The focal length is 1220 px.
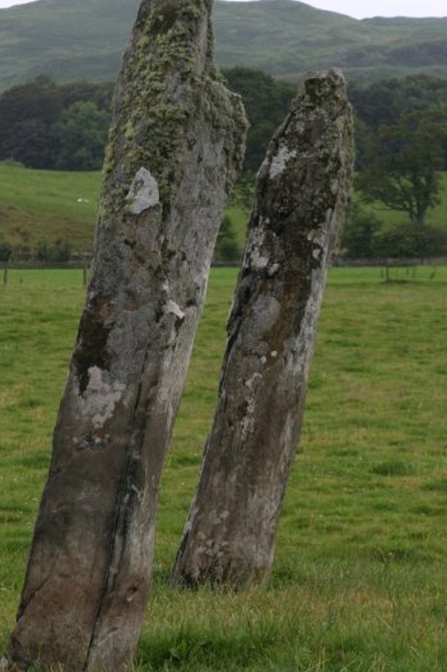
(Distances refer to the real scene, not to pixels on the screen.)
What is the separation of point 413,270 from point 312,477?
48399 mm

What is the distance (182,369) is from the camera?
9277 millimetres

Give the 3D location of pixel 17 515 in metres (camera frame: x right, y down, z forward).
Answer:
(-2.96, 2.58, 17.43)

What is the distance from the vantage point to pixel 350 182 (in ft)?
45.2

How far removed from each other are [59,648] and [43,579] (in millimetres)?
494

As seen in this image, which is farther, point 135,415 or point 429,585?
point 429,585

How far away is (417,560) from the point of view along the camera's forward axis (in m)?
15.6

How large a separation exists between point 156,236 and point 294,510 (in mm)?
10240

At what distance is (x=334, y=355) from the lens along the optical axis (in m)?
35.3

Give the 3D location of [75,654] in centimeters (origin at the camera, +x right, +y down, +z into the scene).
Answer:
(-105, 226, 863)

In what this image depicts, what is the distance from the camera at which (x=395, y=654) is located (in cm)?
937

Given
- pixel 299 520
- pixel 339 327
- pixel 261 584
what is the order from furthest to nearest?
pixel 339 327, pixel 299 520, pixel 261 584

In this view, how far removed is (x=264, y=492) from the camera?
12.6m

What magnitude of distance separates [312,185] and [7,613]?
5446mm

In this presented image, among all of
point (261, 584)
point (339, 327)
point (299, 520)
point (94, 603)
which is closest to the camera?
point (94, 603)

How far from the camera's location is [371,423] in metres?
26.1

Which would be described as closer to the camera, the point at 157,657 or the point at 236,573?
the point at 157,657

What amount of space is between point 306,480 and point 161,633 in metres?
11.6

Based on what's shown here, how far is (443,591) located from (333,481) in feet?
27.1

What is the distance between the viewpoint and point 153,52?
31.5 feet

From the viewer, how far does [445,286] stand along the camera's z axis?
57.9 m

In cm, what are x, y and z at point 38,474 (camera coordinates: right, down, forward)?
(-313, 235, 2055)

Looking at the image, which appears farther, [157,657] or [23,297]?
[23,297]
